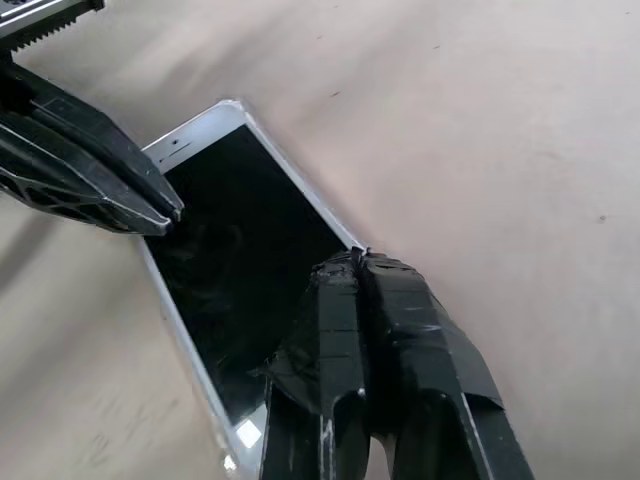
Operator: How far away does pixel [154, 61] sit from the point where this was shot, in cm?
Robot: Close to 17.1 centimetres.
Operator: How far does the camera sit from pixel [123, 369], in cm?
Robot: The depth is 10.8 centimetres.
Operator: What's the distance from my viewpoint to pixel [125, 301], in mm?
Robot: Approximately 116 millimetres.
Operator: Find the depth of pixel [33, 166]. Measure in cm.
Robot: 10.0 centimetres, roughly.
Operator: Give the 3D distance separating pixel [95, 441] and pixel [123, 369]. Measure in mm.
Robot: Approximately 18 millimetres.
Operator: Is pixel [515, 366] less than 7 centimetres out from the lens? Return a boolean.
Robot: false
